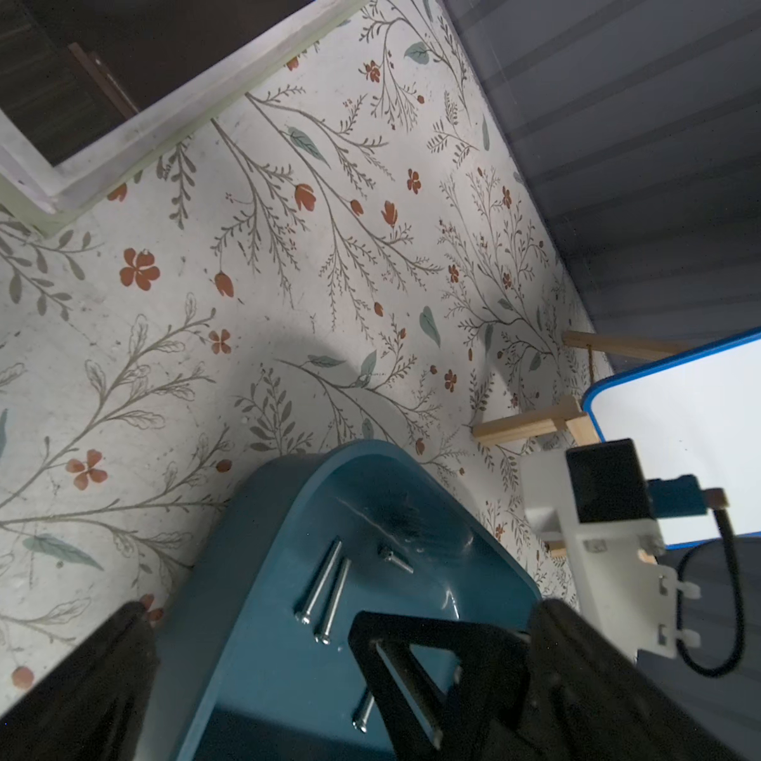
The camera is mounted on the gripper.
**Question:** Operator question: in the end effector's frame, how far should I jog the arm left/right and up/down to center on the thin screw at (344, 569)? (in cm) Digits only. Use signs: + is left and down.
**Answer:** [-0.5, 11.3]

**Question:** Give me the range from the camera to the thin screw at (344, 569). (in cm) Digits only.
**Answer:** 24.5

